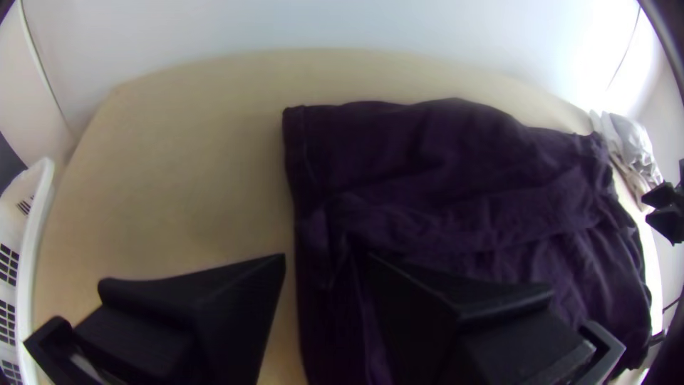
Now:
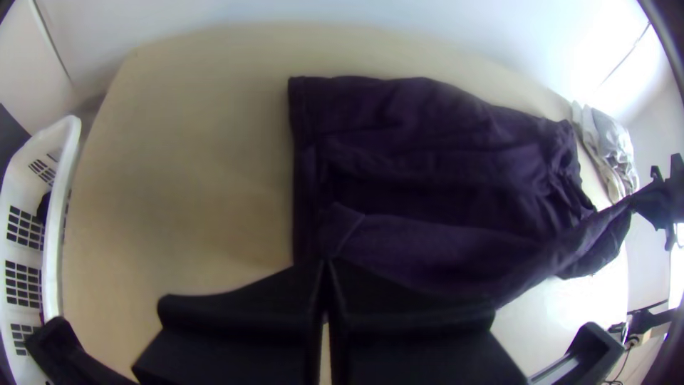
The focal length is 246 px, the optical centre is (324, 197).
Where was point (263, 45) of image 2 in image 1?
[255, 74]
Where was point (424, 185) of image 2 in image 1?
[481, 243]
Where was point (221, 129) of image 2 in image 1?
[199, 183]
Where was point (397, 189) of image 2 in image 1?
[450, 256]
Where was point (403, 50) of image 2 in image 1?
[421, 71]
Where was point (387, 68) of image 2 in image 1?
[407, 92]
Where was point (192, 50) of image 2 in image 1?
[173, 85]
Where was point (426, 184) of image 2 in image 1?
[484, 242]
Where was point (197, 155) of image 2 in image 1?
[170, 219]
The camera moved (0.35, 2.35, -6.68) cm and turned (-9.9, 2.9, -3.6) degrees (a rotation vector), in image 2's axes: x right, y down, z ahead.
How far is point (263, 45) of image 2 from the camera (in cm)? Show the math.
In image 1: (255, 74)
Lens distortion: too large to triangulate
Estimated depth ≈ 28.0 cm
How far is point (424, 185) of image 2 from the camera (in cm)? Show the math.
In image 1: (481, 243)
Lens distortion: too large to triangulate
Estimated depth ≈ 20.9 cm
